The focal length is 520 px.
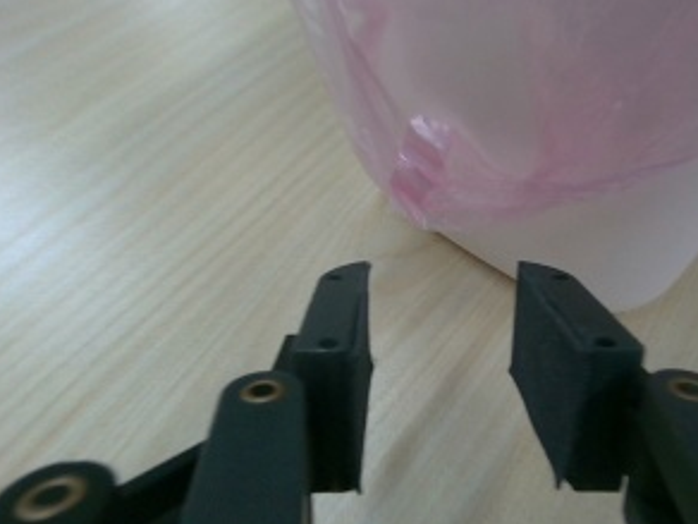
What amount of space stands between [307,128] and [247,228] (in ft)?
0.18

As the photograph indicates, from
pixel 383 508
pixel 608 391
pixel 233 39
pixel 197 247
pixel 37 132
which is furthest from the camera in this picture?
pixel 233 39

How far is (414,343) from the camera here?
0.15m

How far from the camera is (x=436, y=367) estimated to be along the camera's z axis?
0.490 feet

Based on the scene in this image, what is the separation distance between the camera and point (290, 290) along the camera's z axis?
17.1 cm

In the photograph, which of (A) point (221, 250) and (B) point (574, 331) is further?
(A) point (221, 250)

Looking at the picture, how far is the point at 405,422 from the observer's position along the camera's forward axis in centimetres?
14.1

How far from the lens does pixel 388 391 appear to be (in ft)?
0.48

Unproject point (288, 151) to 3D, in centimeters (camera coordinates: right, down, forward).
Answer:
(-2.4, -4.4, 21.0)

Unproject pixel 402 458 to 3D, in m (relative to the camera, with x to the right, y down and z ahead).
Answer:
(0.014, 0.052, 0.136)

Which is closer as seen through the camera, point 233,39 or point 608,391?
point 608,391

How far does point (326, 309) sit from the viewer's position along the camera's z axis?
8.8 cm

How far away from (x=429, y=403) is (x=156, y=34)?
0.23 m

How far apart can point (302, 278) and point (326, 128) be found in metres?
0.07

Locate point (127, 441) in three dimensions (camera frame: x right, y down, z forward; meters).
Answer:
(-0.061, 0.050, 0.149)

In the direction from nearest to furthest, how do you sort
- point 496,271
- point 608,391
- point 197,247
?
point 608,391 < point 496,271 < point 197,247

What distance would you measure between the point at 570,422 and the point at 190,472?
53mm

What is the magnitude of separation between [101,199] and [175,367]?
0.271ft

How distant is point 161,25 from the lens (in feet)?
0.91

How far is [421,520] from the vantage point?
127mm

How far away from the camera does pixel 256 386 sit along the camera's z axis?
7.4 cm

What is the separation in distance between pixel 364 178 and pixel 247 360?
0.263ft
